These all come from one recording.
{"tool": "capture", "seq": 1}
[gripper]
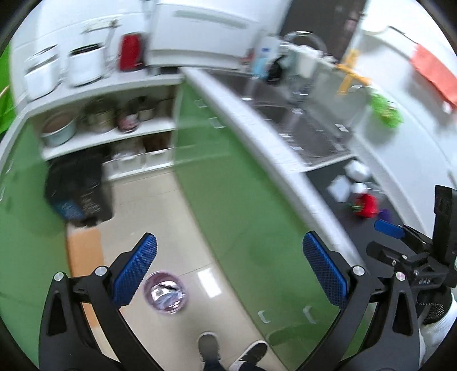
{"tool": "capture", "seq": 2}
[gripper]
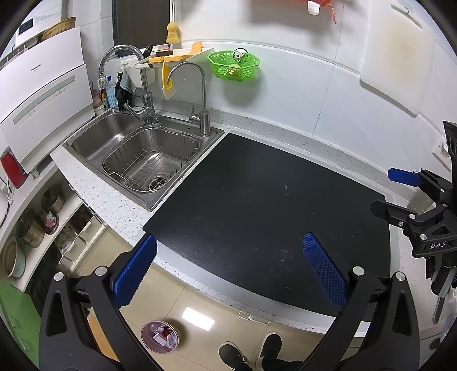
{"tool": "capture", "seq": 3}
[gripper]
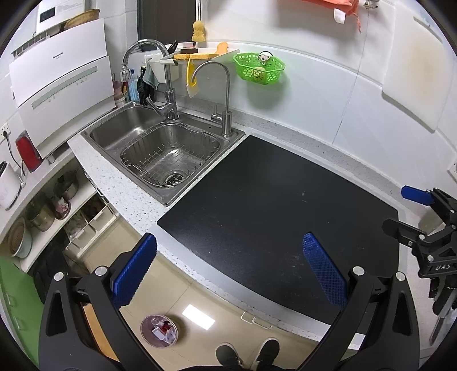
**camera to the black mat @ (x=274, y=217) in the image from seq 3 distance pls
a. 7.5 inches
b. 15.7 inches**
b.

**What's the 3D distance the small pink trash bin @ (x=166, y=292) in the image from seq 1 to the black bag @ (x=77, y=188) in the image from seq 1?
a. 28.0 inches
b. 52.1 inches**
a.

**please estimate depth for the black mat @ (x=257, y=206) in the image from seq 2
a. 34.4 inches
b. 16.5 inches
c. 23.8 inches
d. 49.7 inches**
b.

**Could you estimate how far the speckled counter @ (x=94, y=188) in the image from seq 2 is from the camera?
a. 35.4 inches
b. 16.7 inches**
b.

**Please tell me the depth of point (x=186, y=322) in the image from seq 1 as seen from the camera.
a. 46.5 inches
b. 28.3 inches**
b.

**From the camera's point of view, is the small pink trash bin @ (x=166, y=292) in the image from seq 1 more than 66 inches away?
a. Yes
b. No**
b.

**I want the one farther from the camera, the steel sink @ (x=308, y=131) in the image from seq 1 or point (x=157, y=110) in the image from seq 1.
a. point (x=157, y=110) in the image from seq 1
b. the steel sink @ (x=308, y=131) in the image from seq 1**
a.

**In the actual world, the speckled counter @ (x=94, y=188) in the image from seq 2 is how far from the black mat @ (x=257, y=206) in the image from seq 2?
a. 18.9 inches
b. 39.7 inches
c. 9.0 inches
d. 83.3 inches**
a.

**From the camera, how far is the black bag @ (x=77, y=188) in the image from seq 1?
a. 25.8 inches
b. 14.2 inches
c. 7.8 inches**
a.

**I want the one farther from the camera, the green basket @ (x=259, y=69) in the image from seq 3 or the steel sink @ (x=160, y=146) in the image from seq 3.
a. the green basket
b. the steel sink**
b.

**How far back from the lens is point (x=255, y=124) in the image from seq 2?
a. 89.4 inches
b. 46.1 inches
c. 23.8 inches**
c.

